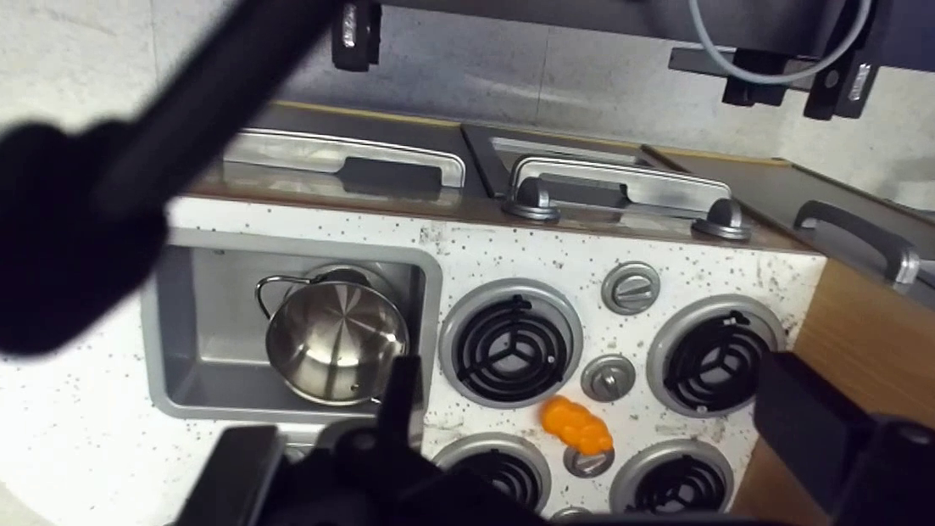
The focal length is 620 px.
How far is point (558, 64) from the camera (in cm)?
107.5
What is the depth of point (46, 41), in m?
0.94
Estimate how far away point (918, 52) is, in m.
0.39
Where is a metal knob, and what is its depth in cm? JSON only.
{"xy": [628, 289], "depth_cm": 56.2}
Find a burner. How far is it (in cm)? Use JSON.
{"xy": [711, 367], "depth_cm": 60.3}
